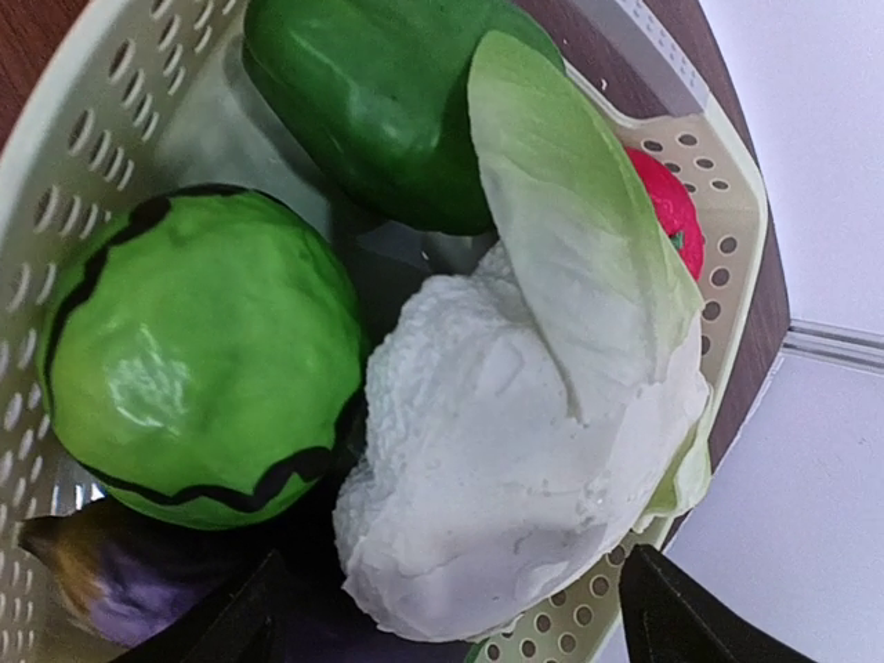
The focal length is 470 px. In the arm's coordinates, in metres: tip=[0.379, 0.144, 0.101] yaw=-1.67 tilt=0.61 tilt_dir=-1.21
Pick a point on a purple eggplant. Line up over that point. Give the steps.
Purple eggplant: at (97, 580)
Spot straight below the gripper: (456, 579)
Offset right in the picture ≈ -0.083 m
Offset up in the picture ≈ -0.005 m
Picture right, in the arm's axes = (cos(yaw), sin(yaw)) = (cos(-1.67), sin(-1.67)) = (-0.099, -0.995)
Picture up, in the arm's axes = (-sin(yaw), cos(yaw)) = (0.995, -0.099)
Move = offset right × picture right + offset up × picture up = -0.083 × (-0.099, -0.995) + (-0.005) × (0.995, -0.099) = (0.003, 0.083) m
New position = tip + move = (0.379, 0.144) + (0.003, 0.083) = (0.382, 0.227) m
Length of the move = √(0.003² + 0.083²) = 0.083 m
Lined up already (within 0.02 m)? 0.083 ≥ 0.02, so no
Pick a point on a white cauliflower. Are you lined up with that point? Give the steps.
White cauliflower: at (539, 456)
Spot straight below the gripper: (456, 579)
Offset right in the picture ≈ 0.013 m
Offset up in the picture ≈ 0.030 m
Picture right, in the arm's axes = (cos(yaw), sin(yaw)) = (cos(-1.67), sin(-1.67)) = (-0.099, -0.995)
Picture up, in the arm's axes = (-sin(yaw), cos(yaw)) = (0.995, -0.099)
Move = offset right × picture right + offset up × picture up = 0.013 × (-0.099, -0.995) + 0.030 × (0.995, -0.099) = (0.029, -0.016) m
New position = tip + move = (0.379, 0.144) + (0.029, -0.016) = (0.408, 0.128) m
Length of the move = √(0.029² + (-0.016)²) = 0.033 m
Lined up (within 0.02 m)? 0.033 ≥ 0.02, so no
